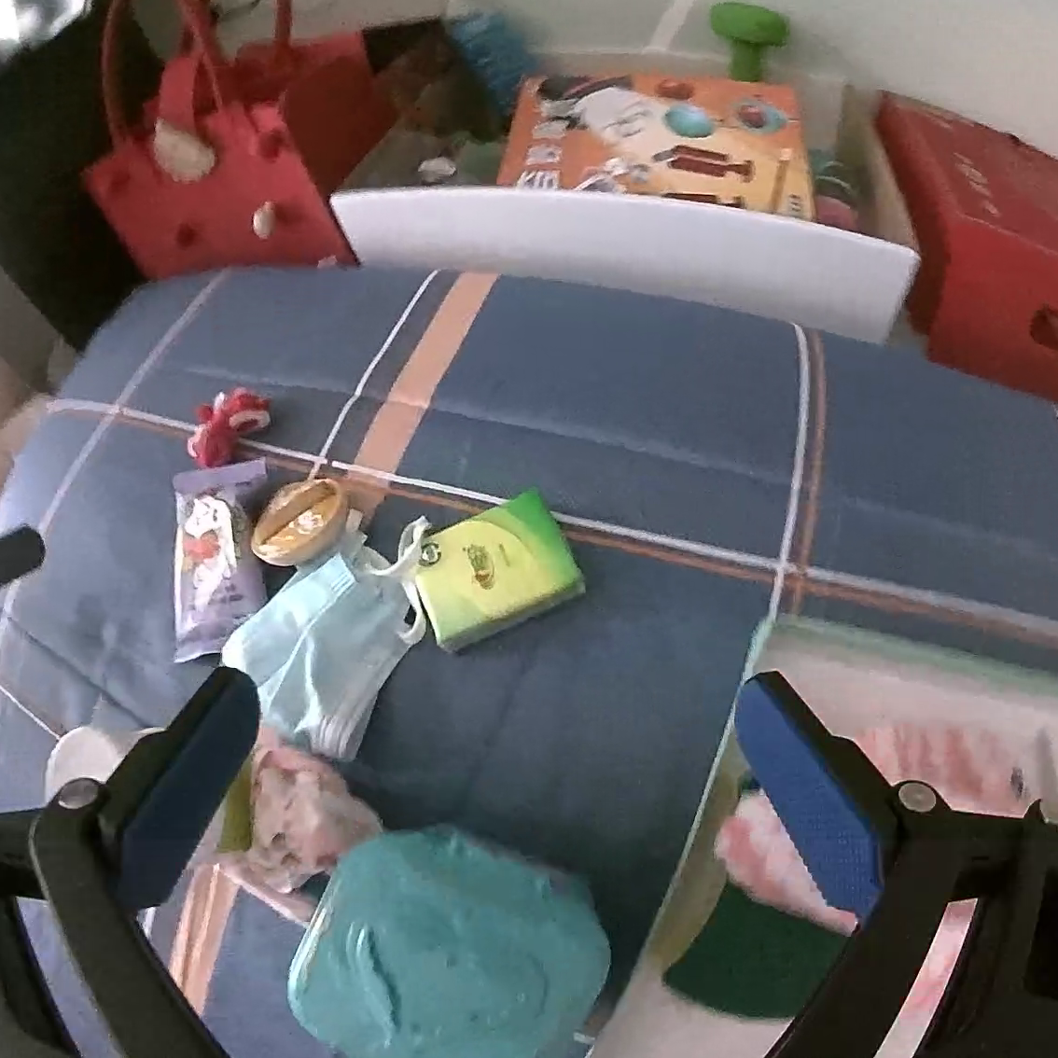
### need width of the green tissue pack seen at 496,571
2.5 inches

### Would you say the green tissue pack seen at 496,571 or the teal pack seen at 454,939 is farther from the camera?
The green tissue pack

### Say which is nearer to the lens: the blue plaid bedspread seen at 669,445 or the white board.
The blue plaid bedspread

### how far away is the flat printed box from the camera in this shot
13.9 inches

